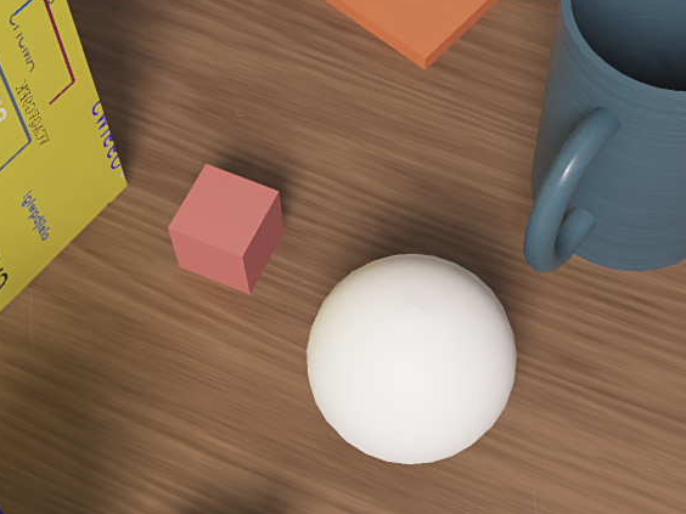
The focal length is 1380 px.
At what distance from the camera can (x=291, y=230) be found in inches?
19.77

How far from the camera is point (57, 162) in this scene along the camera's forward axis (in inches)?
18.33

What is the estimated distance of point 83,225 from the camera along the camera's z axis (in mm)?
503

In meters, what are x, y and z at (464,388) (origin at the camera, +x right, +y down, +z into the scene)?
(0.036, 0.039, 0.410)

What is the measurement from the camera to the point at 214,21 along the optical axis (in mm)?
549

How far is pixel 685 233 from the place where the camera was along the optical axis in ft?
1.54

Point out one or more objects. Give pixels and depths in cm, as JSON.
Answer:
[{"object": "mug", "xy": [645, 129], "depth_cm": 41.2}, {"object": "block", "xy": [228, 229], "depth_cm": 47.1}, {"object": "ball", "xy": [411, 359], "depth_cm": 40.6}]

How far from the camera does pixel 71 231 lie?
19.62 inches

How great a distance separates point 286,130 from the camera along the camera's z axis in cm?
52.3

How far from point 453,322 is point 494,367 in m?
0.02

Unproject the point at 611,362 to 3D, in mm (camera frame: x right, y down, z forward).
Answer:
(93, 37, 473)

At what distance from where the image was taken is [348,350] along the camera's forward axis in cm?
41.4
